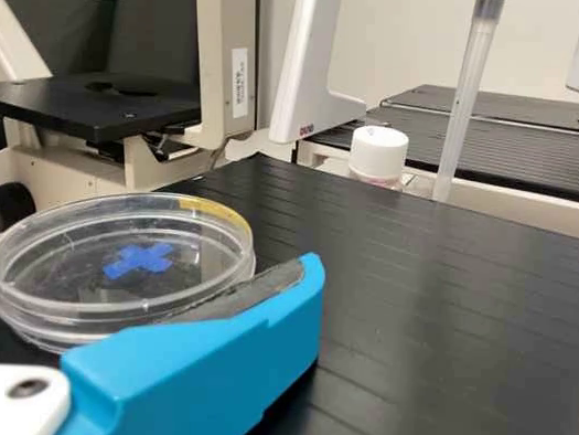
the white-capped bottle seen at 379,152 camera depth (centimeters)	35
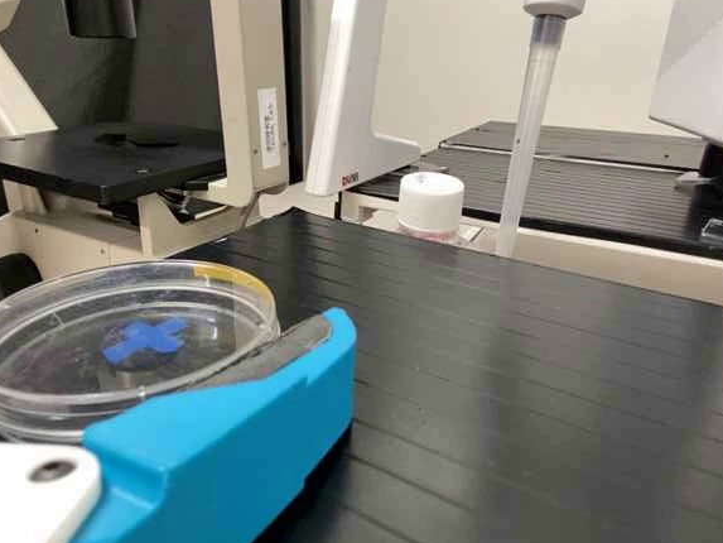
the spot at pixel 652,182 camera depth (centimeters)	53
